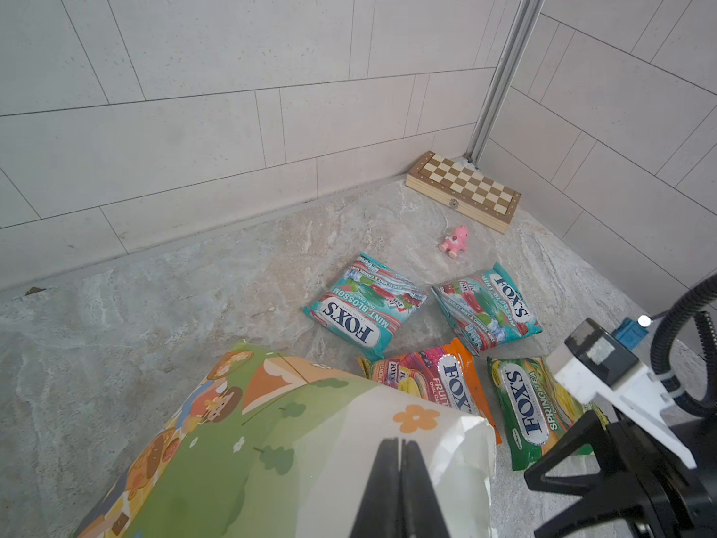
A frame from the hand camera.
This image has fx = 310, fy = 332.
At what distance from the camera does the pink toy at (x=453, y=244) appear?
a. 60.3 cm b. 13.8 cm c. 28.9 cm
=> a. 60.3 cm
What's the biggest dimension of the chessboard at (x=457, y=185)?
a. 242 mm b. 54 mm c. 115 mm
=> a. 242 mm
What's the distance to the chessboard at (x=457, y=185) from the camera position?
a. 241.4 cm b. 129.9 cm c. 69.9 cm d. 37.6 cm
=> c. 69.9 cm
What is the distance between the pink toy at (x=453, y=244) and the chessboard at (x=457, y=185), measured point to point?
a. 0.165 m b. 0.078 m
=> a. 0.165 m
